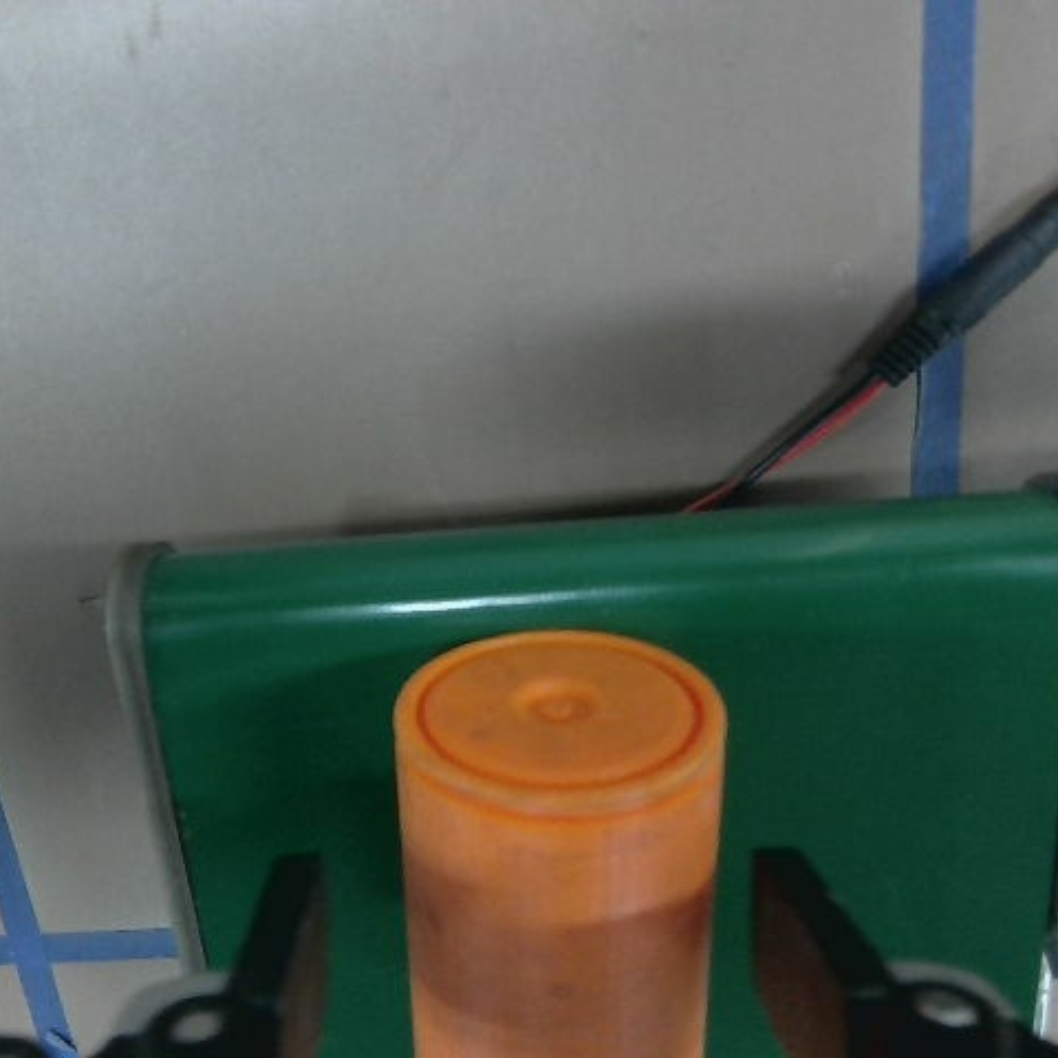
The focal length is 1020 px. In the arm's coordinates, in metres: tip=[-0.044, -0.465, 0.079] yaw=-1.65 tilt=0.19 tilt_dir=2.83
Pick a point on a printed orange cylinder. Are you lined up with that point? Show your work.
Printed orange cylinder: at (558, 750)
Going straight down, the gripper lands at: (533, 899)
Gap right in the picture ≈ 0.002 m
Gap up in the picture ≈ 0.034 m
Picture right, in the arm's axes = (cos(yaw), sin(yaw)) = (cos(-1.65), sin(-1.65)) = (-0.079, -0.997)
Picture up, in the arm's axes = (-sin(yaw), cos(yaw)) = (0.997, -0.079)
Move = gap right × picture right + gap up × picture up = 0.002 × (-0.079, -0.997) + 0.034 × (0.997, -0.079) = (0.034, -0.005) m
Target = tip + move = (-0.044, -0.465) + (0.034, -0.005) = (-0.010, -0.470) m
Length of the move = √(0.034² + (-0.005)²) = 0.034 m
Lined up (within 0.02 m)? 0.034 ≥ 0.02, so no
